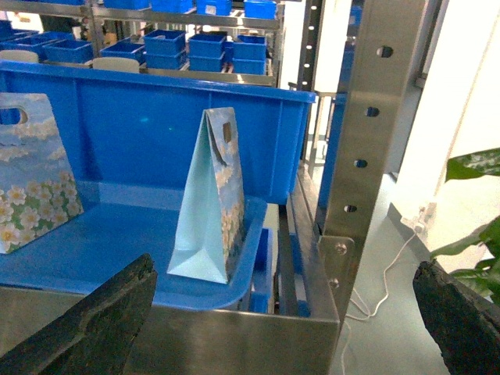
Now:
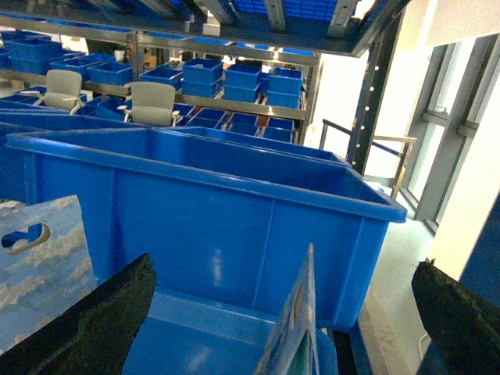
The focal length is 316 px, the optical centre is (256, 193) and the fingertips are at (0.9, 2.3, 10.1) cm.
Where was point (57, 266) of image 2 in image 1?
[37, 145]
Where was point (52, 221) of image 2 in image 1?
[28, 108]
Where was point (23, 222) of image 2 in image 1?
[4, 103]
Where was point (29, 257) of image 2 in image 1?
[13, 130]
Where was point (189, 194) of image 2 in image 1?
[143, 97]
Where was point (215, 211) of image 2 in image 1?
[165, 109]
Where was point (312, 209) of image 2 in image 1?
[242, 100]
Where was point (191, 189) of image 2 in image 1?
[143, 92]
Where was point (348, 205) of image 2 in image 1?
[270, 92]
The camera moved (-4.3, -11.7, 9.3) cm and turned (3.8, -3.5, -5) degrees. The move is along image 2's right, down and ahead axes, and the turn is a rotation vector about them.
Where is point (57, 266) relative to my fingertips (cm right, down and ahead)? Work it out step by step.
Match in image 1: (37, 145)
Lens distortion: small
With the camera's turn undone = (37, 145) rotated by (-3.8, 3.5, 5) degrees = (70, 151)
Disparity in y = 151 - 266 = -115 px
Pixels from centre = 151 - 193 = -42 px
Depth = (focal length · move down - pixels from centre · move ahead) / disparity = (316 · (-11.7) - (-42) · 9.3) / (-115) = (-3697.2 - (-390.6)) / (-115) = -3306.6 / (-115) = 28.8 cm
Right of the camera ≈ -18.3 cm
Down from the camera ≈ 6.7 cm
Offset = (right, down, depth) - fingertips = (-18.3, 6.7, 28.8) - (0.9, 2.3, 10.1) = (-19.2, 4.4, 18.7) cm
Would closing now pinch that exact spot? no
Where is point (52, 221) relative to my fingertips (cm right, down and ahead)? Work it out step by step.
Match in image 1: (28, 108)
Lens distortion: small
With the camera's turn undone = (28, 108) rotated by (-3.8, 3.5, 5) degrees = (66, 115)
Disparity in y = 115 - 221 = -106 px
Pixels from centre = 115 - 193 = -78 px
Depth = (focal length · move down - pixels from centre · move ahead) / disparity = (316 · (-11.7) - (-78) · 9.3) / (-106) = (-3697.2 - (-725.4)) / (-106) = -2971.8 / (-106) = 28.0 cm
Right of the camera ≈ -18.2 cm
Down from the camera ≈ 2.6 cm
Offset = (right, down, depth) - fingertips = (-18.2, 2.6, 28.0) - (0.9, 2.3, 10.1) = (-19.1, 0.3, 17.9) cm
Would closing now pinch that exact spot? no
